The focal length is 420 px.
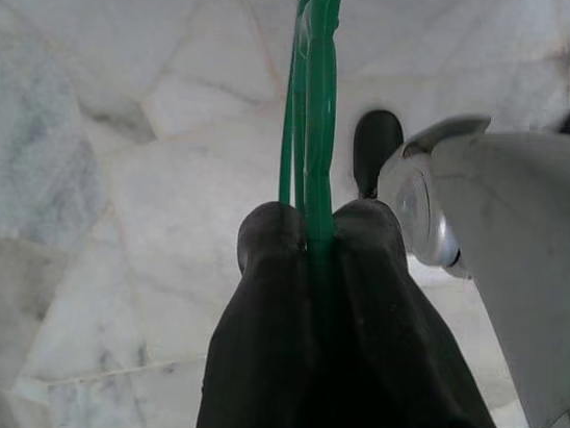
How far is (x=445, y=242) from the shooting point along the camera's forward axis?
277mm

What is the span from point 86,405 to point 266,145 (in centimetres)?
58.5

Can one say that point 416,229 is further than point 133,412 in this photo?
No

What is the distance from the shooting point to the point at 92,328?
2.346ft

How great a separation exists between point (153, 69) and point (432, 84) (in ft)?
1.30

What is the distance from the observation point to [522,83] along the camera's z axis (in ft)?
1.87

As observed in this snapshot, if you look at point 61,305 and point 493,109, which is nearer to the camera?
point 493,109

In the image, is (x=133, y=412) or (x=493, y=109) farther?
(x=133, y=412)

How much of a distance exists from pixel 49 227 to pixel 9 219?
0.07m

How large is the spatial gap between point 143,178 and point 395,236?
60.7cm

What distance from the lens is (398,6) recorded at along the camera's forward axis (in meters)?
0.55

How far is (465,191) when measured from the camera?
22.0 cm

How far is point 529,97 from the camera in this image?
57.7 centimetres

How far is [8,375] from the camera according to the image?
0.75m

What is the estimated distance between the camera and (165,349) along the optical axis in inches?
28.39

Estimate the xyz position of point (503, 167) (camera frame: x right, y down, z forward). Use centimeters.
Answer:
(10.1, -2.1, 19.1)

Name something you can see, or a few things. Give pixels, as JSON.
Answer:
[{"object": "thin glossy green hanger", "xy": [311, 84]}]

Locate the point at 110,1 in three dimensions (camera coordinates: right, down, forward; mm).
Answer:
(-241, -294, 568)
